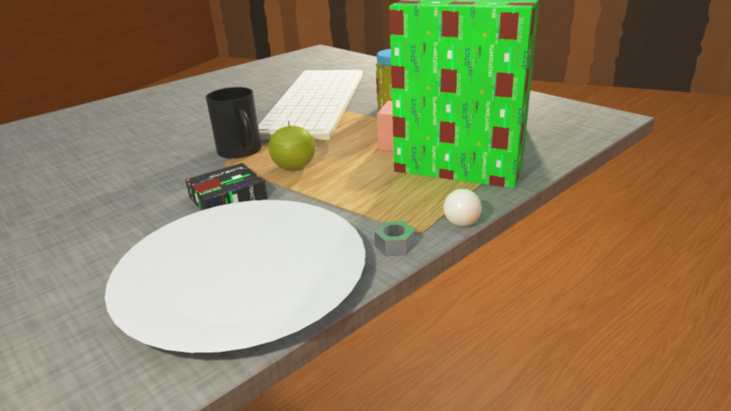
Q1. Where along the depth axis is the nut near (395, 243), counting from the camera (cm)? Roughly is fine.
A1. 58 cm.

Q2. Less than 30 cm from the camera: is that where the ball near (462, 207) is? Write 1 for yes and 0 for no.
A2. 0

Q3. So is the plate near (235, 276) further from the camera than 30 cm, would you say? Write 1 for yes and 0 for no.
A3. 1

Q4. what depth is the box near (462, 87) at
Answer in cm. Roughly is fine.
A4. 66 cm.

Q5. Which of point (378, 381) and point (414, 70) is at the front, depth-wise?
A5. Point (414, 70).

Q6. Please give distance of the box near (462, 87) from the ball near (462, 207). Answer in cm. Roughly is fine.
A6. 16 cm.

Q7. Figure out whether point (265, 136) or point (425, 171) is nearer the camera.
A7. Point (425, 171).

